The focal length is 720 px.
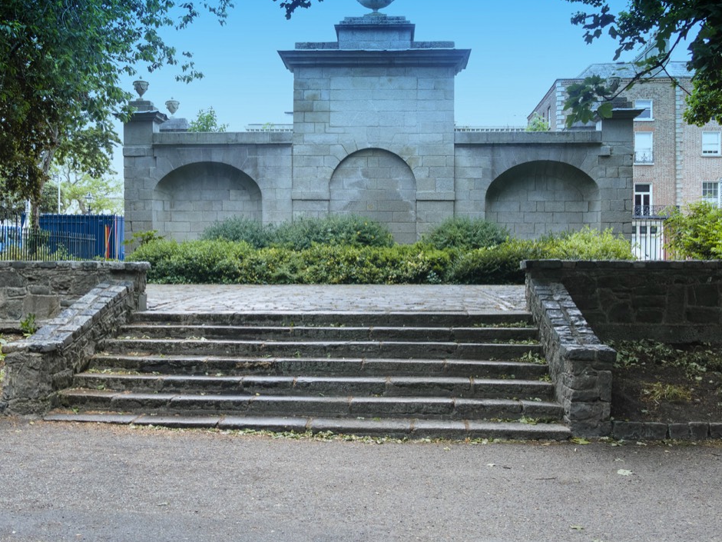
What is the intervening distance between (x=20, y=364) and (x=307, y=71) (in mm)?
13857

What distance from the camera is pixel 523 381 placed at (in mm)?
7153

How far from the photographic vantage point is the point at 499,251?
47.2ft

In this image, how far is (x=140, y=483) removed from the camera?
5.03 m

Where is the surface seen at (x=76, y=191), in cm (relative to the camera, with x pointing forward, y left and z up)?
(5304, 2087, 580)

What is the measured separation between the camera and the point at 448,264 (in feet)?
48.2

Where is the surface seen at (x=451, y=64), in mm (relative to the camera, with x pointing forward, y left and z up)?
(18991, -2368, 5397)

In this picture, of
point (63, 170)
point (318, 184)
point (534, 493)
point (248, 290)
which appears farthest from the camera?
point (63, 170)

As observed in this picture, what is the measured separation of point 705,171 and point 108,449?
41.7 m

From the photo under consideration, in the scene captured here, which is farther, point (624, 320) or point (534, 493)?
point (624, 320)

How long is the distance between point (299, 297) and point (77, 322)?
151 inches

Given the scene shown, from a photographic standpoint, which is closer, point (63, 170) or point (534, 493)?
point (534, 493)

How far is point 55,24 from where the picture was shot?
11457 mm

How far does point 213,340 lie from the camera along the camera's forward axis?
26.9ft

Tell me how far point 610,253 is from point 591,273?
654 centimetres

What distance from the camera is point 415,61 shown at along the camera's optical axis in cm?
1893

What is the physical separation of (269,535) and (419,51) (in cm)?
1641

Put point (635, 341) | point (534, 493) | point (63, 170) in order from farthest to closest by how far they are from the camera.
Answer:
point (63, 170)
point (635, 341)
point (534, 493)

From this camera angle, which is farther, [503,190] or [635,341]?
[503,190]

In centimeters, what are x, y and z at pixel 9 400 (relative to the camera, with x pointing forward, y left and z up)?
(693, 337, -125)

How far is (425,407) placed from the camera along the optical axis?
22.3 feet

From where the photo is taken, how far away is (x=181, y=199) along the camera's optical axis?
19.9 metres

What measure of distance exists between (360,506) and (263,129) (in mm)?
16540
